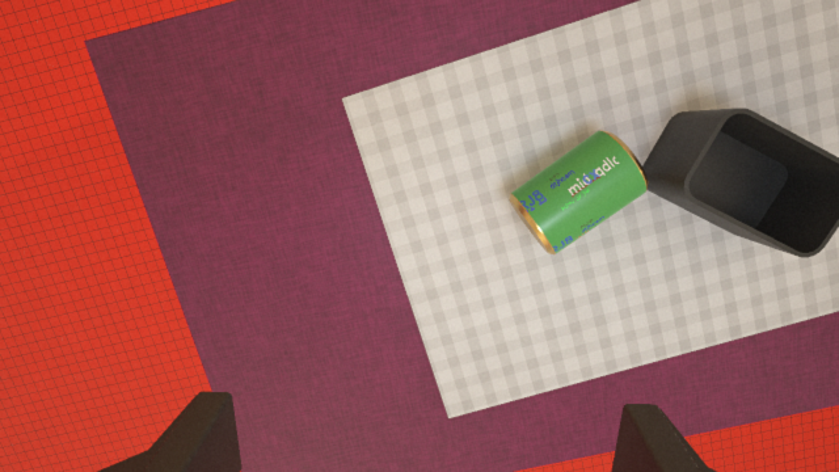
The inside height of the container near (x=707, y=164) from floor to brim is 0.08 m.
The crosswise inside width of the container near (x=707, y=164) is 0.08 m.
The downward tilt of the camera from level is 78°.
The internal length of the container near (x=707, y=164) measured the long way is 0.14 m.
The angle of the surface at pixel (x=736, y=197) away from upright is 90°.
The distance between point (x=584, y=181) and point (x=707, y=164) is 0.16 m.
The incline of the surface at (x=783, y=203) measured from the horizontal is 90°.
